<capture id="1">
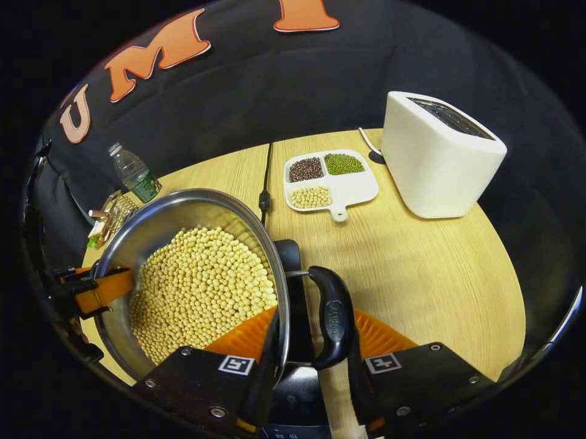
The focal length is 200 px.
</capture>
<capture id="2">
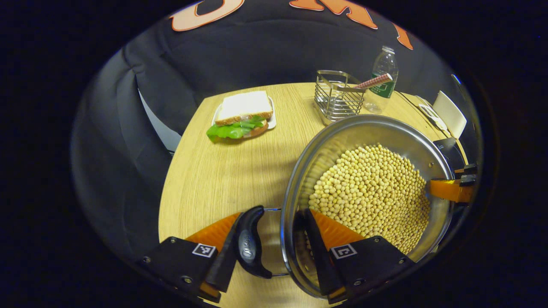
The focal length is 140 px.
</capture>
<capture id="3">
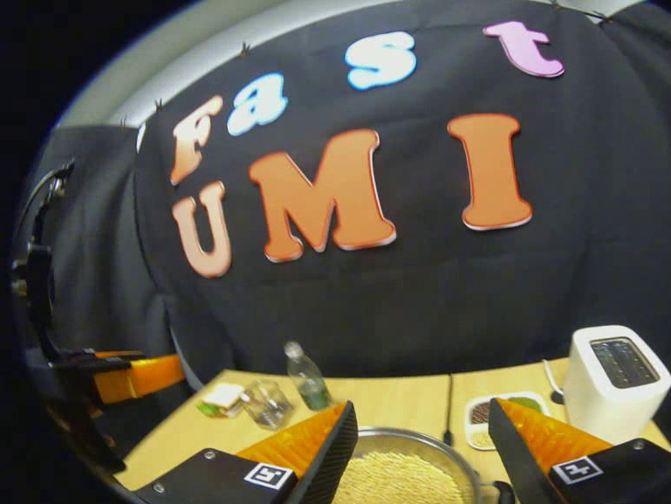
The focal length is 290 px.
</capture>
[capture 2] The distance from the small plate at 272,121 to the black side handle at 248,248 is 0.24 m.
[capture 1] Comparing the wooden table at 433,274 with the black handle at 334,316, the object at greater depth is the wooden table.
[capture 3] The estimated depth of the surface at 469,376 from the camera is 0.55 m.
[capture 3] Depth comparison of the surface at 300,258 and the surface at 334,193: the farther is the surface at 300,258.
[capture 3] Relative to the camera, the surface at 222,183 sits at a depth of 0.77 m.
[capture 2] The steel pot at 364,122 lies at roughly 0.15 m from the camera.
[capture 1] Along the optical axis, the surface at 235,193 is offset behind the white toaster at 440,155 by 0.21 m.
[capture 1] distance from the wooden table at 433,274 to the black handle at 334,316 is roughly 0.19 m
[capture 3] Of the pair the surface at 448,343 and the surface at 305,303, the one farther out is the surface at 305,303.
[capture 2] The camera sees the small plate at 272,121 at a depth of 0.26 m.
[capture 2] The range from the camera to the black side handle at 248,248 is 0.08 m.
